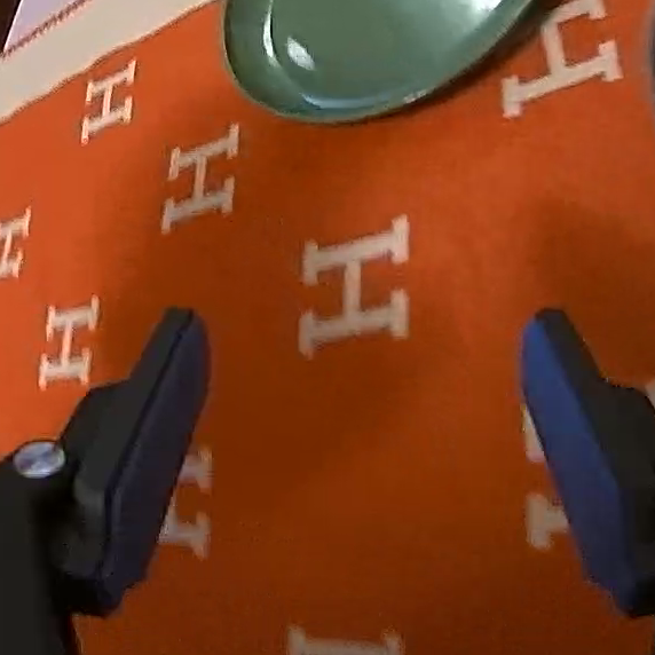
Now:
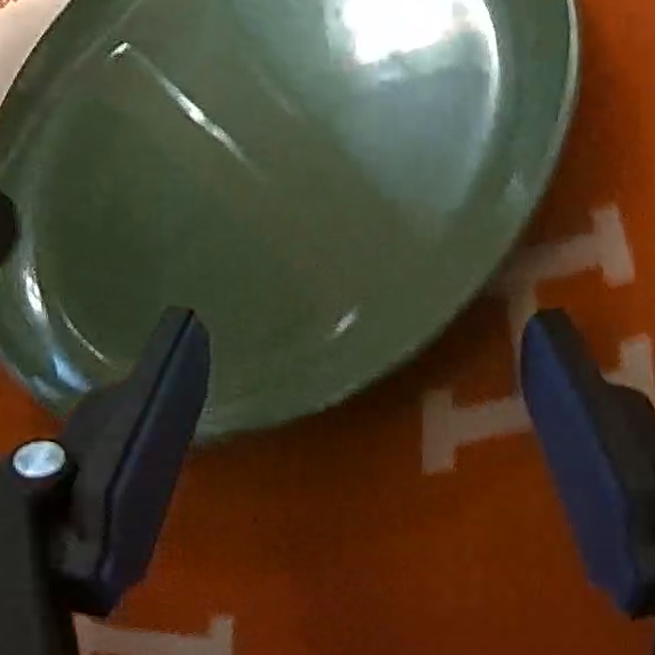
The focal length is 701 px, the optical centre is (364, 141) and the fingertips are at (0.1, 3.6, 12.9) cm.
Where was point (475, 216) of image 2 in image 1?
[500, 13]
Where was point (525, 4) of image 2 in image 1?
out of view
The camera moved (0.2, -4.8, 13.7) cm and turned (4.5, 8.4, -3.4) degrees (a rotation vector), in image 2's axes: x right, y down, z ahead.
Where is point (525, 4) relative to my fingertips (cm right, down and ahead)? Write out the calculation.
Same point in image 1: out of view, so can't triangulate
Depth by eye ≈ 15.5 cm
Right of the camera ≈ 3.7 cm
Down from the camera ≈ -3.1 cm
From the fingertips = (right, down, depth) - fingertips = (3.7, -3.1, 15.5) - (0.1, 3.6, 12.9) = (3.6, -6.7, 2.6) cm
Would closing now pinch that exact spot? no
